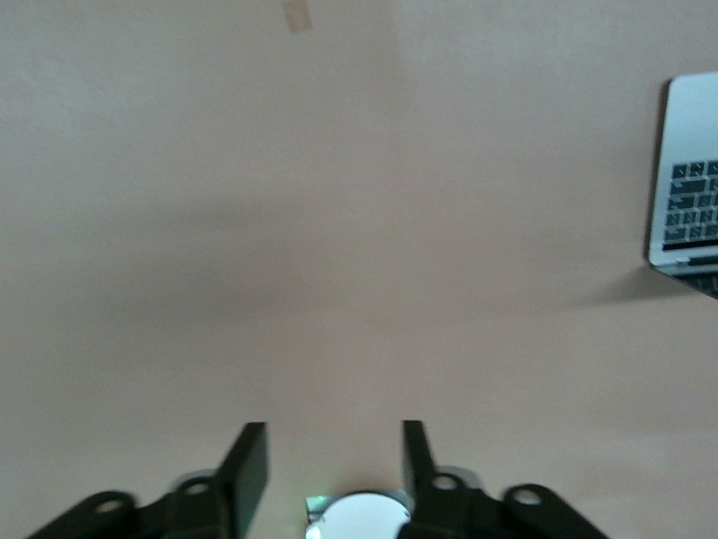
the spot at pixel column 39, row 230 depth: 53.0 cm.
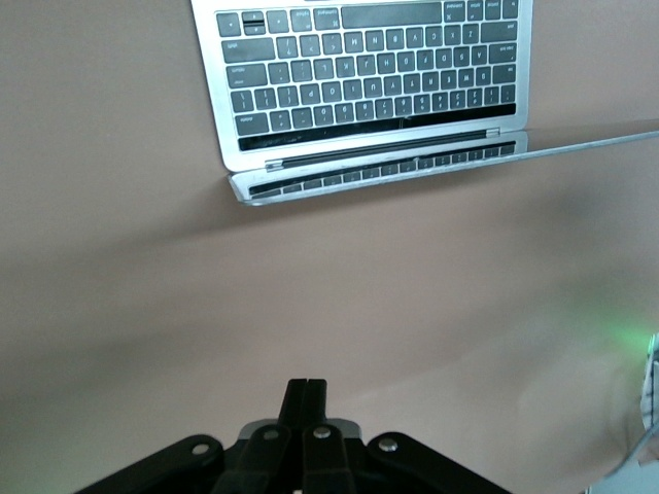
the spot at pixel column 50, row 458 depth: 36.9 cm.
